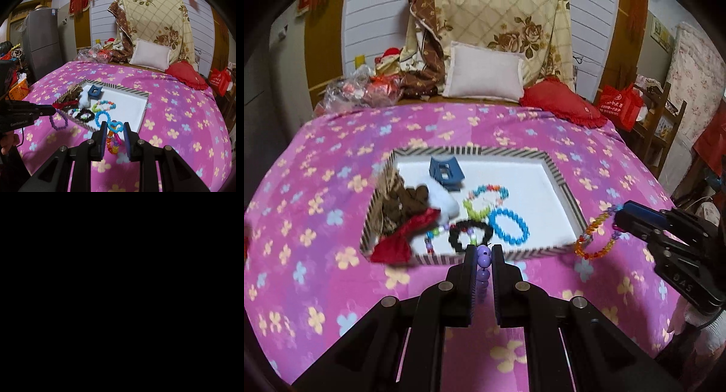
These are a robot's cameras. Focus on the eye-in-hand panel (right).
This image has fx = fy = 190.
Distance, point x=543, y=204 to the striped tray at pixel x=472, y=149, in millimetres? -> Looks like 173 millimetres.
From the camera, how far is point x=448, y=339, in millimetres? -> It's about 169 millimetres away.
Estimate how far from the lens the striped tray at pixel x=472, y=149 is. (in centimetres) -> 36.1 centimetres.
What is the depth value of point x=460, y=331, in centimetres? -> I'd estimate 17.7 centimetres.
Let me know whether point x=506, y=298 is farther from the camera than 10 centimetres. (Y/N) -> N
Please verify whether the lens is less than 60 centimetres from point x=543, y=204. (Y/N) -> Y
